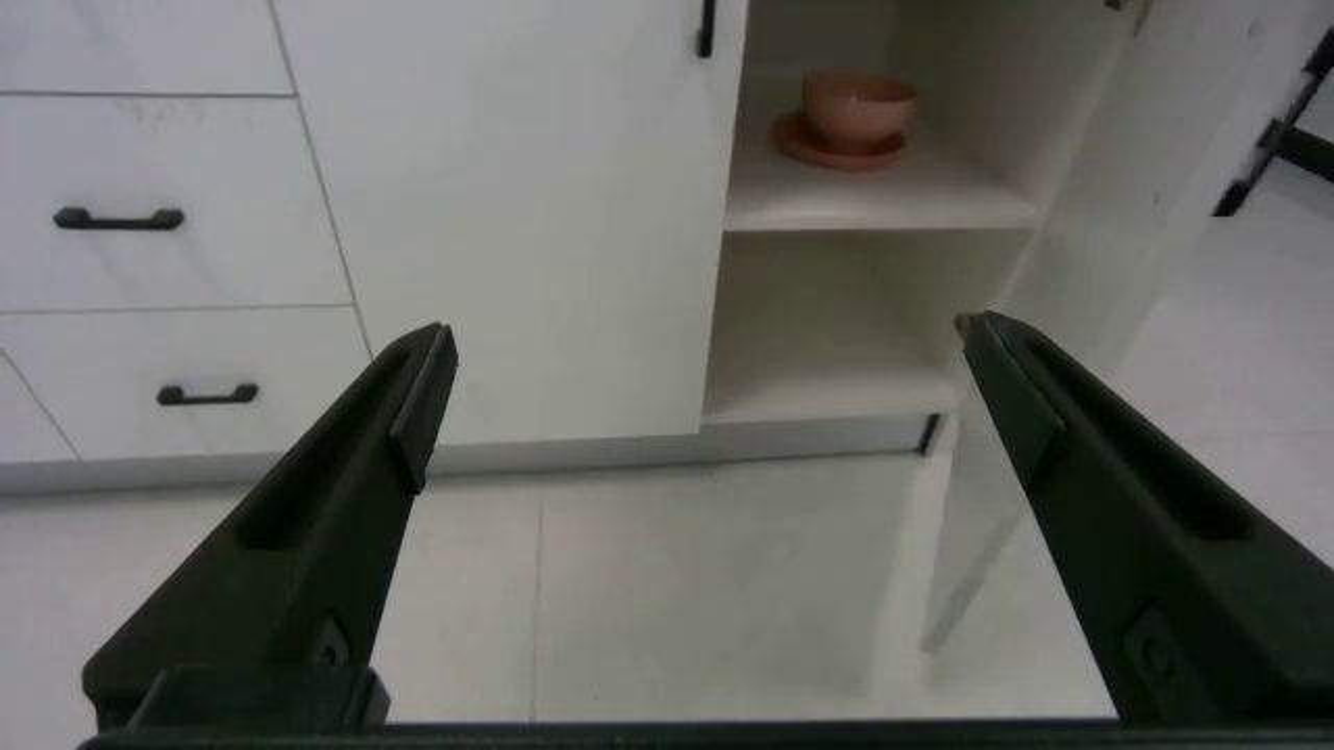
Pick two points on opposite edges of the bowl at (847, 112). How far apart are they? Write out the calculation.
Actual size ≈ 12.7 cm
Edge pixels: (807, 112), (911, 112)
Size in the image = 911 - 807 = 104 px
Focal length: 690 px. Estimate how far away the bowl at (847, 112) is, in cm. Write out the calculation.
Depth = focal length * actual size / size in the image = 690 * 12.7 / 104 = 84.3 cm
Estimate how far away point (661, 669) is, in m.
0.777
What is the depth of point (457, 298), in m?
0.748
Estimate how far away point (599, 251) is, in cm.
72.9
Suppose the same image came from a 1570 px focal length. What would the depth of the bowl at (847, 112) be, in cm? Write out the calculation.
Depth = focal length * actual size / size in the image = 1570 * 12.7 / 104 = 191.7 cm
